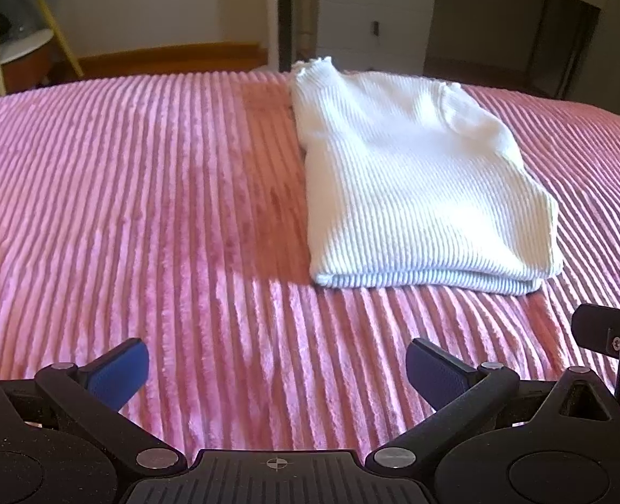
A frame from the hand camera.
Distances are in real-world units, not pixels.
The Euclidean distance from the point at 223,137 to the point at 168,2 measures 59.9in.
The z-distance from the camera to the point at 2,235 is 11.4in.
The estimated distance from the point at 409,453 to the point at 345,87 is 15.8in.
